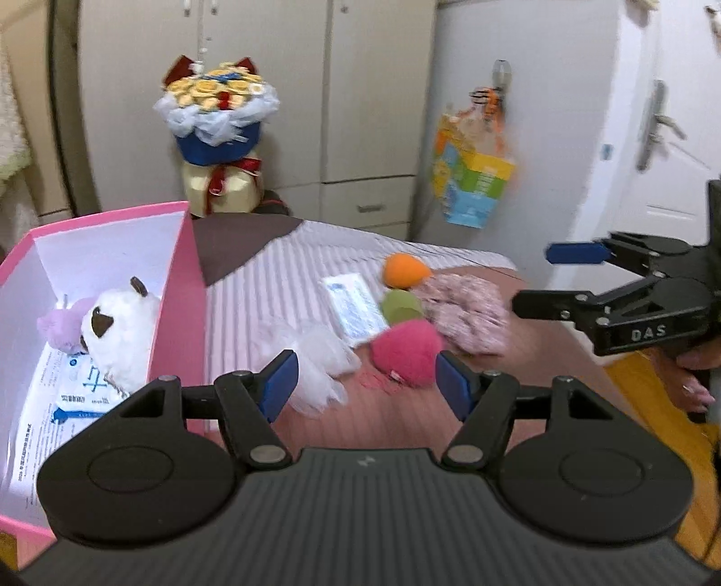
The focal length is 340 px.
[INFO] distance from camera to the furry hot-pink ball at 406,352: 26.6 cm
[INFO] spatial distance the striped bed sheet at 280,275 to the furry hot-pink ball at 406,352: 17.7 cm
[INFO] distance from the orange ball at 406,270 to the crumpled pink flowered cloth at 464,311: 8.4 cm
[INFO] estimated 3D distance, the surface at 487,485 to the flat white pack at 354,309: 26.2 cm
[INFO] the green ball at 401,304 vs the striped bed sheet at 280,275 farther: the striped bed sheet
